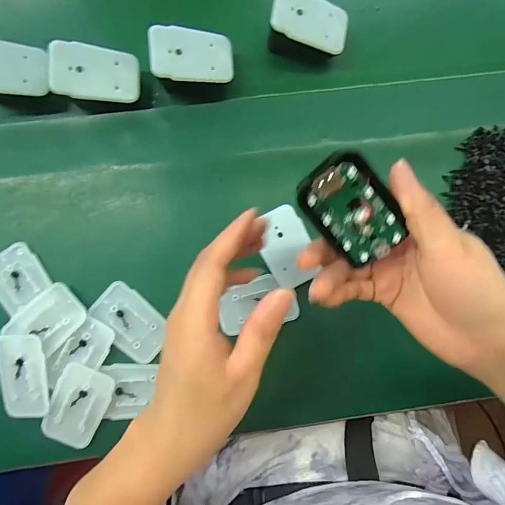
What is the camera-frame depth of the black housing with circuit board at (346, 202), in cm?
19.6
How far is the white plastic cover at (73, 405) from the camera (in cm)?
28.8
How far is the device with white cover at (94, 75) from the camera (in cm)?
28.7
